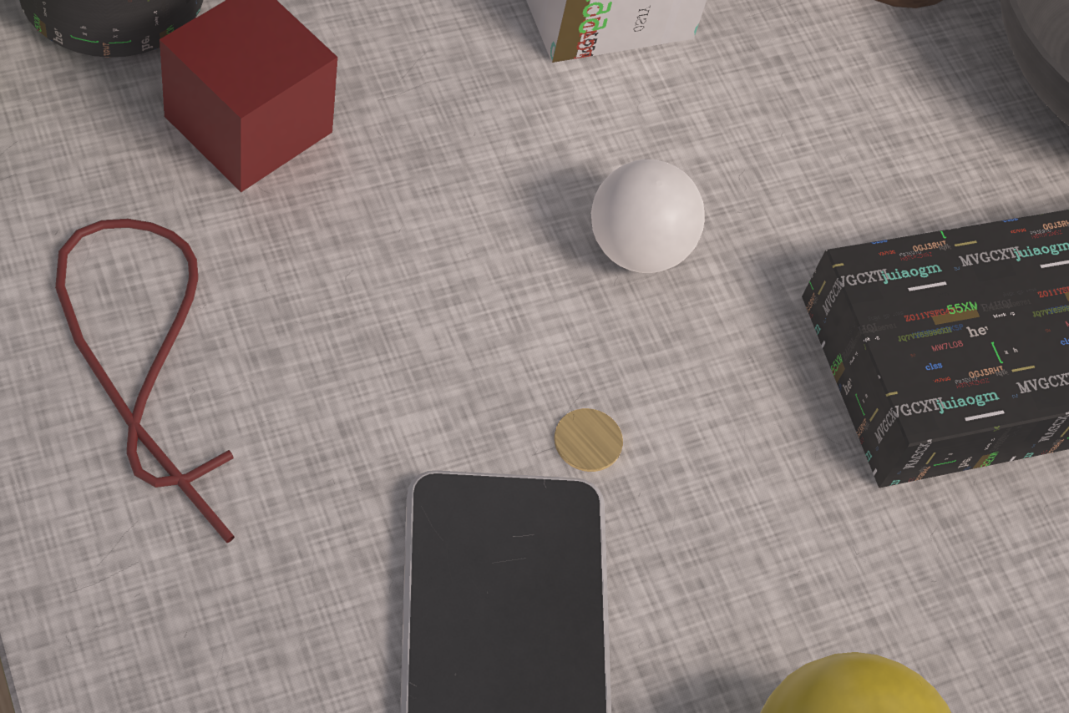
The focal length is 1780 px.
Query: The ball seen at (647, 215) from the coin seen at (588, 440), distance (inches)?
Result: 3.4 inches.
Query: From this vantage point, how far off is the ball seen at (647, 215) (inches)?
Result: 25.7 inches.
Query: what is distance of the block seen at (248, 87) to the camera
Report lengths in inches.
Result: 25.5 inches.
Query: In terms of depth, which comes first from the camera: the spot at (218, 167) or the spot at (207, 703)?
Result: The spot at (207, 703).
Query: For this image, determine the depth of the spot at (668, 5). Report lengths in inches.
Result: 28.5 inches.
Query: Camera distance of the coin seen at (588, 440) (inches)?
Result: 25.4 inches.
